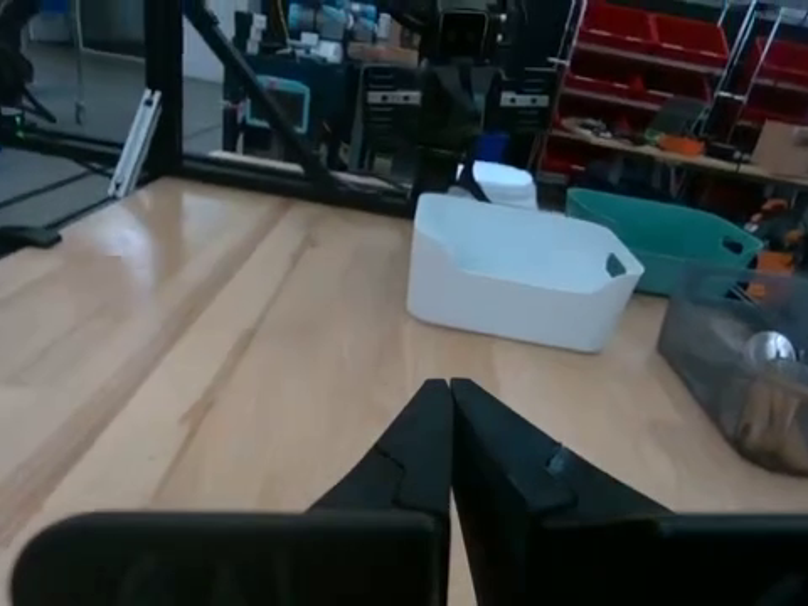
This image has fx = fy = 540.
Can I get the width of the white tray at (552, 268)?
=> 180 mm
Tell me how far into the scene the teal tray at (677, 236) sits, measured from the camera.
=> 715 mm
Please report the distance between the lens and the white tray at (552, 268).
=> 553 mm
